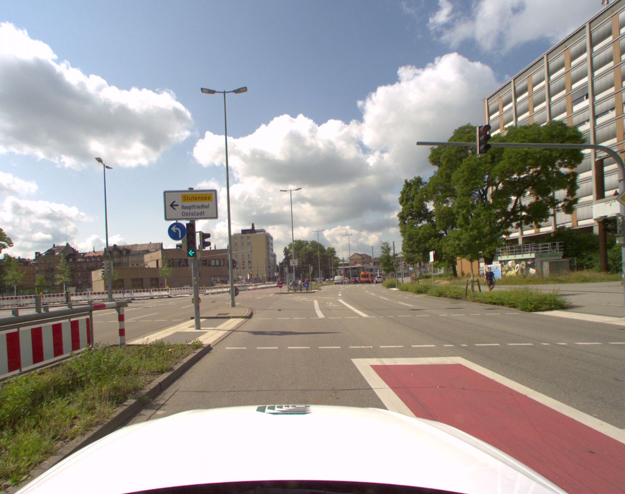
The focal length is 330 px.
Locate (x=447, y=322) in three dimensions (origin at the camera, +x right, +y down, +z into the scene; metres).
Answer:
(4.47, 2.53, 11.43)

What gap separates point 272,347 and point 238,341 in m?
1.19

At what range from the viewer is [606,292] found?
62.1ft

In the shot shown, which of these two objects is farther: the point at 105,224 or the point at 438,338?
the point at 105,224

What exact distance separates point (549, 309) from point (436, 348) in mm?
9532

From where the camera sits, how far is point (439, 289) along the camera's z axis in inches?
936

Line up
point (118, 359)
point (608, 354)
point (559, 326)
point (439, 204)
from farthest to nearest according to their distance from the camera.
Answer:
point (439, 204)
point (559, 326)
point (608, 354)
point (118, 359)

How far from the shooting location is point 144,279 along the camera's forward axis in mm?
51244

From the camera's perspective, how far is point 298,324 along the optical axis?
11.4m

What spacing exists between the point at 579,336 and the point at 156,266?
191 ft

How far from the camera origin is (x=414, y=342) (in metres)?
7.85

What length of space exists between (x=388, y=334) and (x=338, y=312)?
6.24 m

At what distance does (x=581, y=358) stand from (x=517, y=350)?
95cm

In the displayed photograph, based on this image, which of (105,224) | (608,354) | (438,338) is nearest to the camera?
(608,354)

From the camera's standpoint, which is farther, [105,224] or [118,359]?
[105,224]

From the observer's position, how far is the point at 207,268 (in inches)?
2350

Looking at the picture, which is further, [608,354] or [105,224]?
[105,224]

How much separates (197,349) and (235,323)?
4.94 m

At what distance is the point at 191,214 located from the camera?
34.4ft

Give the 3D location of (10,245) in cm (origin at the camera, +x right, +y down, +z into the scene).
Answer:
(-7168, -59, 7122)

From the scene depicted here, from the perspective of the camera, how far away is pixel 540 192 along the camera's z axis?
1593 inches

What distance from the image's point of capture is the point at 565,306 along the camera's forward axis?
46.5ft

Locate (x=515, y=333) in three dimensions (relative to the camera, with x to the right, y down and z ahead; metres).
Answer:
(5.22, 2.24, 9.00)
